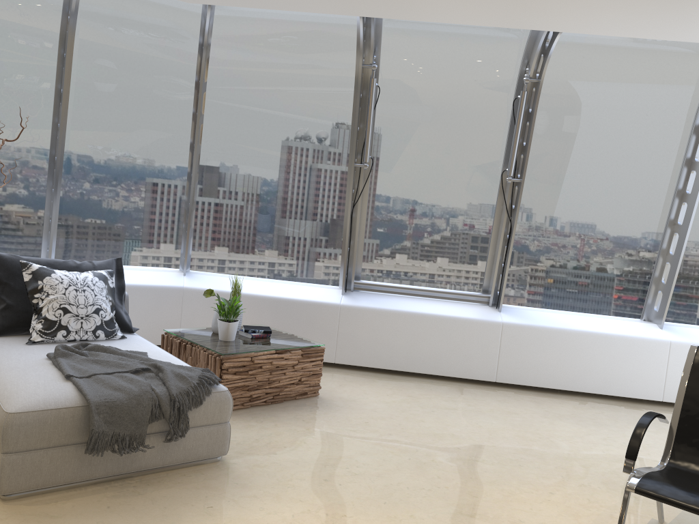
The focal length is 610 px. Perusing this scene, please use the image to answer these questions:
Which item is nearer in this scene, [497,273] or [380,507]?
[380,507]

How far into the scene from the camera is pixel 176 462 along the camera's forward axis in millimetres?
3236

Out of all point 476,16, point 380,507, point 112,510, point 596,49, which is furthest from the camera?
point 596,49

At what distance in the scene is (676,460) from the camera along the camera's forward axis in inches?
117

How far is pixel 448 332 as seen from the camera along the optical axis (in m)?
5.74

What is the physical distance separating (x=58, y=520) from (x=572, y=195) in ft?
16.2

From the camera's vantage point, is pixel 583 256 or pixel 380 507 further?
pixel 583 256

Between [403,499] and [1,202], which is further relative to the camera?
[1,202]

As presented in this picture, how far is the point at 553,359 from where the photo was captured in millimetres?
5680

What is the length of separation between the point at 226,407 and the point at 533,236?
146 inches

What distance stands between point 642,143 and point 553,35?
1470 mm

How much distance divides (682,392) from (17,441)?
323 cm

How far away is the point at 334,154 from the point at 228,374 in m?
2.53

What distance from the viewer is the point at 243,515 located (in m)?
2.84

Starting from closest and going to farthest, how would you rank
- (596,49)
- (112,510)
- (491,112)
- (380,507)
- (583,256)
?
(112,510)
(380,507)
(596,49)
(491,112)
(583,256)

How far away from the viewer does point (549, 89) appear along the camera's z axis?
545cm

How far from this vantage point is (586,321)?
19.2 ft

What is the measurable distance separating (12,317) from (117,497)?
1.71 metres

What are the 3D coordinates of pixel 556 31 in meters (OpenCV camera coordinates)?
(1.46, -1.63, 4.26)

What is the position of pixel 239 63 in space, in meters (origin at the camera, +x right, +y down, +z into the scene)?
(-1.03, -1.85, 5.64)

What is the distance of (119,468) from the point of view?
3.04 m

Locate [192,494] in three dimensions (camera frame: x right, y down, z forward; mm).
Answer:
(-780, 1152, 3000)

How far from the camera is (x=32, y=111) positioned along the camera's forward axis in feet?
17.2
